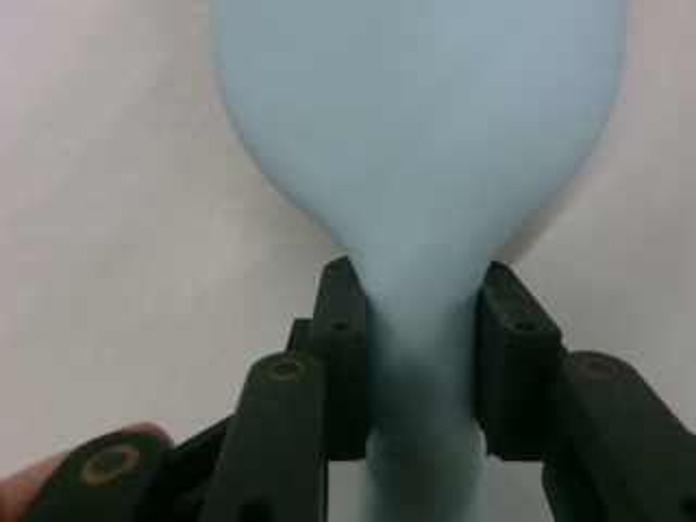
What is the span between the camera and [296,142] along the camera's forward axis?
0.237 feet

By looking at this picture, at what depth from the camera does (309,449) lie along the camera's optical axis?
0.054m

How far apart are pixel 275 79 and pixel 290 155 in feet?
0.037

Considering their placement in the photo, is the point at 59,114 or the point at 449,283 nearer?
the point at 449,283

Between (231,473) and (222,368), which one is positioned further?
(222,368)

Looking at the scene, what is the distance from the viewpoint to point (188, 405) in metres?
0.130

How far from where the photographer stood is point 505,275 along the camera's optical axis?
87 millimetres

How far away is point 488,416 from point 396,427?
16mm

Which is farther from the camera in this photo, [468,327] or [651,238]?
[651,238]

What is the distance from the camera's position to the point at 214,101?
4.93 inches

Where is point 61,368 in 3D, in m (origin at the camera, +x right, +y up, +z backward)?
(-0.079, -0.030, -0.134)

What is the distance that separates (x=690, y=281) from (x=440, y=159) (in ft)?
0.284

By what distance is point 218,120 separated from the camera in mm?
125

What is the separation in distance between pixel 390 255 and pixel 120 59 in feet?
0.329

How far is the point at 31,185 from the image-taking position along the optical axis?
0.436 feet

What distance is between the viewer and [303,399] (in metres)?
0.062

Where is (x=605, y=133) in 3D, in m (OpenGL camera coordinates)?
(0.064, 0.032, -0.113)

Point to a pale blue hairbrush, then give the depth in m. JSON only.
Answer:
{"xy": [418, 142], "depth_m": 0.069}
